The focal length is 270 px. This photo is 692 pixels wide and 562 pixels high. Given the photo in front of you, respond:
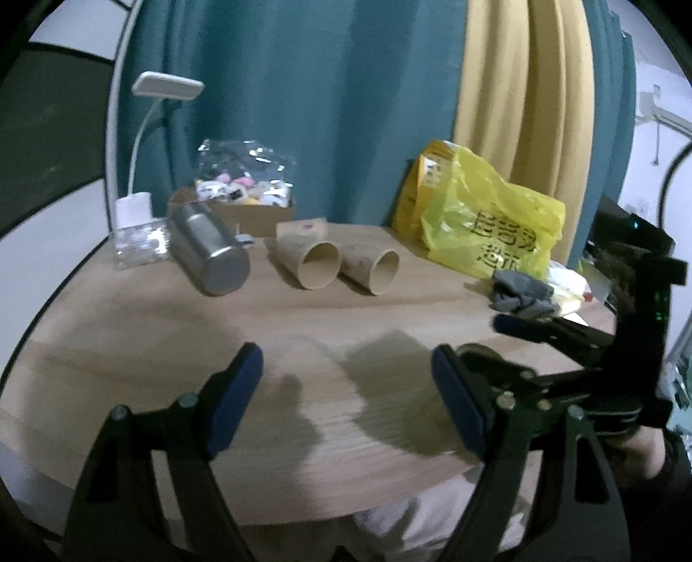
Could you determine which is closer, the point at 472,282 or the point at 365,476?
the point at 365,476

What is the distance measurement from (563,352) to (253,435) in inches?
10.18

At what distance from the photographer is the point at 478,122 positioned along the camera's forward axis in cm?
66.6

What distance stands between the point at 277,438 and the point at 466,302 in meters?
0.384

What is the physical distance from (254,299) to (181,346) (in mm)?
123

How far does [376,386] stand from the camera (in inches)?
9.95

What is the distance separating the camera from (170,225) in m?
0.348

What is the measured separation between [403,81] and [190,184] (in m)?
0.595

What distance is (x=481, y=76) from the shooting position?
1.915 ft

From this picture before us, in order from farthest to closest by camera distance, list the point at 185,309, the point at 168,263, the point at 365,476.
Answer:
the point at 168,263, the point at 185,309, the point at 365,476

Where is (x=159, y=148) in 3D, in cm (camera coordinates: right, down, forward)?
(-40.5, -29.6, 42.2)

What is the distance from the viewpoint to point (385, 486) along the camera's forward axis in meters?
0.162

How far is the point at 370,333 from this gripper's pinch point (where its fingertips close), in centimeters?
19.7

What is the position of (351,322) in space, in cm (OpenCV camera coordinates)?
(0.8, 5.0, 33.7)

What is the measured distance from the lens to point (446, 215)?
0.548m

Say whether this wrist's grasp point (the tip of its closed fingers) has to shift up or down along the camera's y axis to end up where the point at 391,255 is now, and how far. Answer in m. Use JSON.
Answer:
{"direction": "up", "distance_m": 0.081}

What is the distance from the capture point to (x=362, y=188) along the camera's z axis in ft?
2.212

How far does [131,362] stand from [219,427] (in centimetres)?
22.7

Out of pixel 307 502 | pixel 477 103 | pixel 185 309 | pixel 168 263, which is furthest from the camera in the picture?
pixel 477 103

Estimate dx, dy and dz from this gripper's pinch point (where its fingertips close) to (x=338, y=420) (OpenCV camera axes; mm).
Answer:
(-5, 86, 82)

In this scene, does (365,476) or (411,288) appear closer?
(365,476)

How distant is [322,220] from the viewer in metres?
0.467

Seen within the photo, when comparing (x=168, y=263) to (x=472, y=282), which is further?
(x=472, y=282)

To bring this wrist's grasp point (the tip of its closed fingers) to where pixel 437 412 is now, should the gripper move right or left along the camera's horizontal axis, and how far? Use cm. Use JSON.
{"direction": "right", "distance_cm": 9.3}

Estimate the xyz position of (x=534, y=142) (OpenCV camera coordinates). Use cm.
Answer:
(74.7, -55.9, 73.9)

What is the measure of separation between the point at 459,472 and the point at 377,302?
0.263m

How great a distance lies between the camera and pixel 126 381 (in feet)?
0.588
